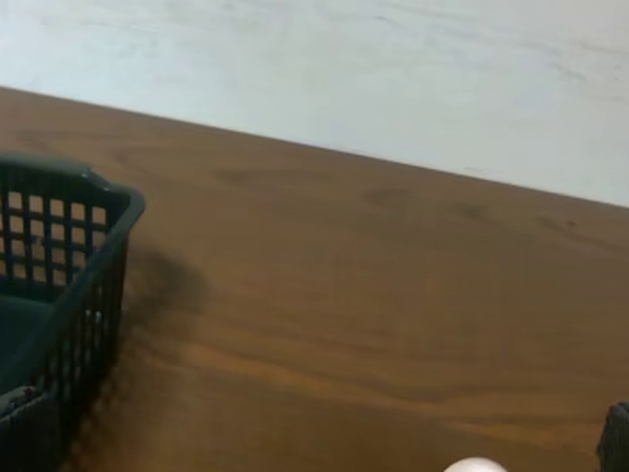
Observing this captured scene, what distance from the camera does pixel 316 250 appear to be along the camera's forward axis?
0.445 metres

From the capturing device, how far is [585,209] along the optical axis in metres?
0.572

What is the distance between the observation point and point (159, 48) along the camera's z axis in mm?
576

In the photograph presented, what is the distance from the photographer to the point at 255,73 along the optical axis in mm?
573

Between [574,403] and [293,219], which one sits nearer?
[574,403]

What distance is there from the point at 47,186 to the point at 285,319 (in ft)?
0.531

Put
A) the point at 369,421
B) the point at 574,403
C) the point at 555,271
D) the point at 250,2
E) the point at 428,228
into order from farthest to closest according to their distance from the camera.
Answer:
the point at 250,2 → the point at 428,228 → the point at 555,271 → the point at 574,403 → the point at 369,421

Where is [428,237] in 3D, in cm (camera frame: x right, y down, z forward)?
(9.6, 0.1, 48.3)

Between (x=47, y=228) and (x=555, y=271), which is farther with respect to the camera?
(x=555, y=271)

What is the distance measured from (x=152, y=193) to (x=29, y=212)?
16.2 cm

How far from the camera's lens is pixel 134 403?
0.302m

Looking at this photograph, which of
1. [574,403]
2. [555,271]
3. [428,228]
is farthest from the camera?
[428,228]

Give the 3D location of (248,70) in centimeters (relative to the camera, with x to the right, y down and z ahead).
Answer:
(-6.5, -16.4, 57.3)

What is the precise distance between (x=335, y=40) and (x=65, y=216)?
0.322m

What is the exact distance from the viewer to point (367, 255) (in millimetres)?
449

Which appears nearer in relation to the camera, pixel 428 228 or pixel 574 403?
pixel 574 403

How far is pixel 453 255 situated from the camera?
1.530 ft

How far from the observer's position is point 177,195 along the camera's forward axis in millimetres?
485

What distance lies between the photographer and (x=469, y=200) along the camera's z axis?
55.2 cm

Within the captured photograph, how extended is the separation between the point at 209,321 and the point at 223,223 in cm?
11.4

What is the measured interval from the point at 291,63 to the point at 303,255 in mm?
221

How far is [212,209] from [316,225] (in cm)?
8.5

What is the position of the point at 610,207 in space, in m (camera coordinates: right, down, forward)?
(0.303, -0.029, 0.584)
